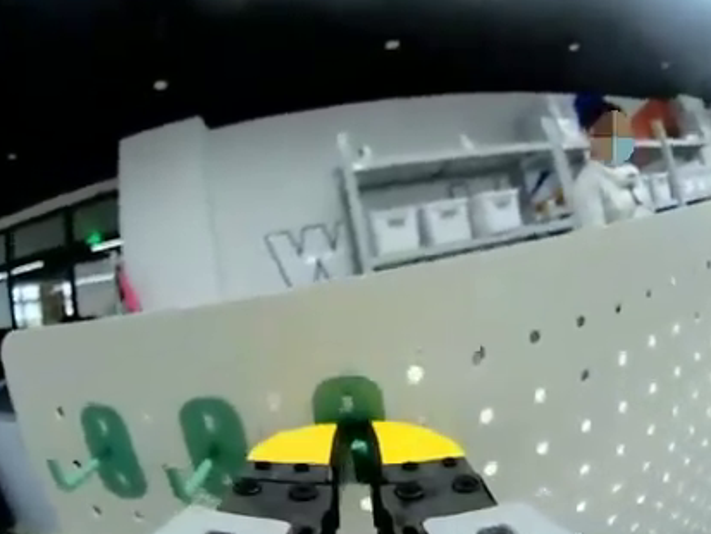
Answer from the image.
distance from the green hook at column 348, row 412 to point column 276, row 486 is roughly 0.05 m
Point column 312, row 114 lies at a distance from the white perforated mounting plate at column 601, row 381 of about 2.93 m.
Measured from the camera, the farther of point column 531, row 498 and point column 312, row 114 is point column 312, row 114.
When the white perforated mounting plate at column 601, row 381 and point column 455, row 21 are compared by camera distance, the farther is point column 455, row 21.
